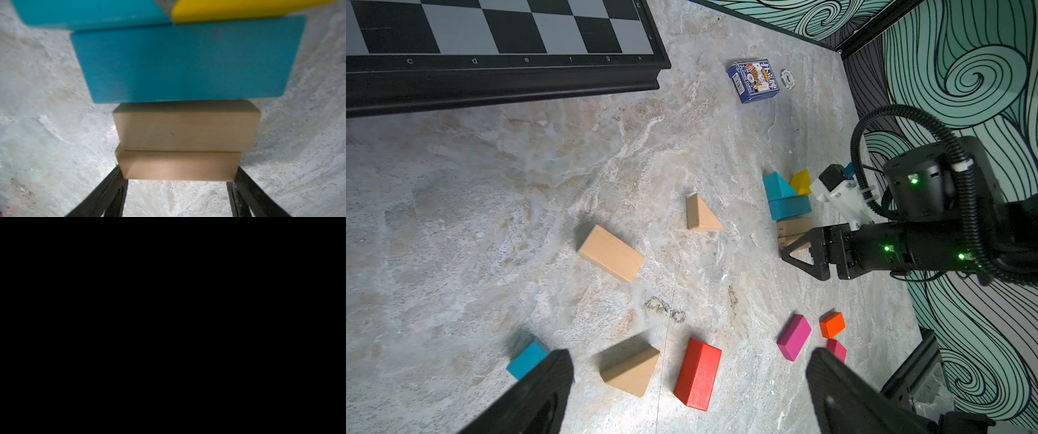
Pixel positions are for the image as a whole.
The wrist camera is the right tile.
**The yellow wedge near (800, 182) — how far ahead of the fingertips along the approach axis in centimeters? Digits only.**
33.3

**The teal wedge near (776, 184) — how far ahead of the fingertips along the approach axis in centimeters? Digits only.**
30.6

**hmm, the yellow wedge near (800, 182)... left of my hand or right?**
right

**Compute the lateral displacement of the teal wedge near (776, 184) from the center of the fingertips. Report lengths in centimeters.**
right 14.1

